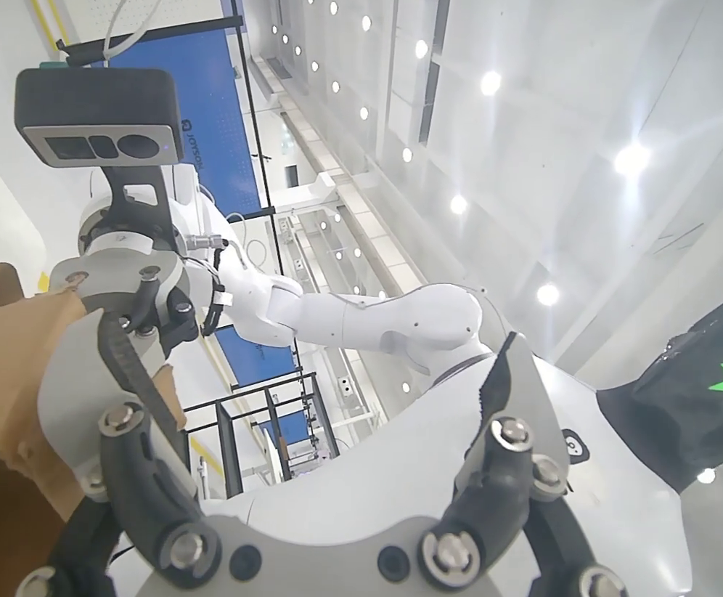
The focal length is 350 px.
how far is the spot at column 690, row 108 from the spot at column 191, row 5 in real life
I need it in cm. 434.2 cm.
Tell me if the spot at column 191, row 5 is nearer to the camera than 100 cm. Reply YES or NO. NO.
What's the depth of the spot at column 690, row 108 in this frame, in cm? 337.6 cm.
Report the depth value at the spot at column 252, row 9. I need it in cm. 660.5 cm.
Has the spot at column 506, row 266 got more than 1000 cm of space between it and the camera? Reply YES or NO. NO.
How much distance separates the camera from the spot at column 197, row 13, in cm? 208.0 cm.
